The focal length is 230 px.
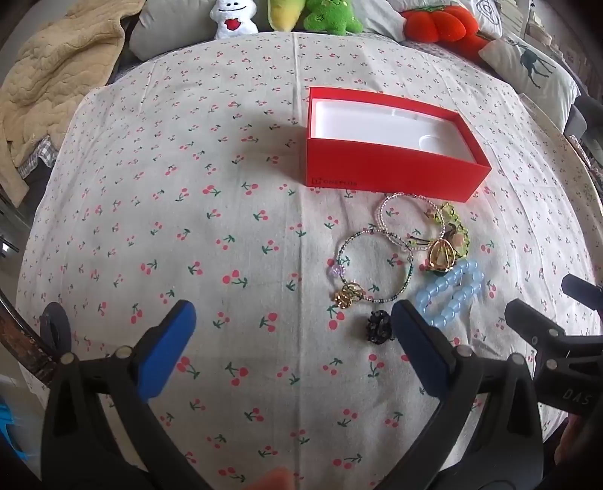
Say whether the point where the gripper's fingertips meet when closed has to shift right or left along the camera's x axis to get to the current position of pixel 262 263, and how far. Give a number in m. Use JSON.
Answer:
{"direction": "left", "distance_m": 0.021}

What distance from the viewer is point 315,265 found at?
0.553 ft

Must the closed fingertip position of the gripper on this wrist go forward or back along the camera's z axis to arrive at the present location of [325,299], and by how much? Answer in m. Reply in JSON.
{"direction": "forward", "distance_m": 0.026}

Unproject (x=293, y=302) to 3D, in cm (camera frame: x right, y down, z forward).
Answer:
(0.1, 4.5, 15.6)

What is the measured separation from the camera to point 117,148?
259mm

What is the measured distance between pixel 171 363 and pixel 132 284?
124mm

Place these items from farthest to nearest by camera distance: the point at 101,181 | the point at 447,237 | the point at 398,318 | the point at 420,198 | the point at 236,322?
the point at 101,181 → the point at 420,198 → the point at 447,237 → the point at 236,322 → the point at 398,318

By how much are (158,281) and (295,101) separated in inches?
10.37

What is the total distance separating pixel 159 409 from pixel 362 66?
0.51 meters

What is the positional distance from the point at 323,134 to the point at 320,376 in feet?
0.63

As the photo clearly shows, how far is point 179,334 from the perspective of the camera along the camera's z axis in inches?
3.40

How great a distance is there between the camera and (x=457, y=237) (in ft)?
0.56

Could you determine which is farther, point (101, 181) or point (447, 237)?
point (101, 181)

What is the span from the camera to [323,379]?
12.6cm

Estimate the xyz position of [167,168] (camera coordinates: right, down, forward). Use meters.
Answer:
(-0.135, -0.075, 0.220)

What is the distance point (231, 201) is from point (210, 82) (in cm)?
27.0

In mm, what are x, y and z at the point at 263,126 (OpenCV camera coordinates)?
(-32, -127, 244)

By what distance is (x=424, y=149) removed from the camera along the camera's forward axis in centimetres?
18.9

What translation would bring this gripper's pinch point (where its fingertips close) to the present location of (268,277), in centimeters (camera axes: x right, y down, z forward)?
(-1.6, -0.6, 3.4)

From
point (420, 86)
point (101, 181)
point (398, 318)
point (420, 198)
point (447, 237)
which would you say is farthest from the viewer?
point (420, 86)

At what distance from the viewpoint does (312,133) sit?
17.9 cm

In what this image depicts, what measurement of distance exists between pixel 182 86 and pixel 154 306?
365 mm

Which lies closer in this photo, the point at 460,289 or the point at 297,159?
the point at 460,289

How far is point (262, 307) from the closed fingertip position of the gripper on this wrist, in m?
0.03

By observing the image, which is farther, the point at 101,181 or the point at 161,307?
the point at 101,181

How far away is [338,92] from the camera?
20.3 centimetres

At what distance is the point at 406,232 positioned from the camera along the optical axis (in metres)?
0.18
